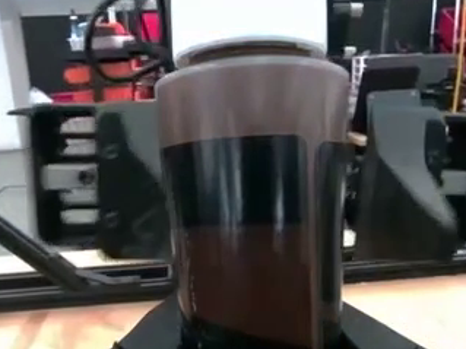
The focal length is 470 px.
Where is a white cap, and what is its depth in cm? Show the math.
Location: (244, 2)
Endpoints: (172, 12), (327, 5)
Apparent size = sqrt((327 - 172)**2 + (12 - 5)**2) = 155 px
Real size ~ 2.7 cm
Depth = focal length * real size / apparent size = 470 * 2.7 / 155 = 8.2 cm
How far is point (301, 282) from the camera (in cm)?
7.7
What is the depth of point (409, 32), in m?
4.767
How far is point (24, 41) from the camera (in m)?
4.644
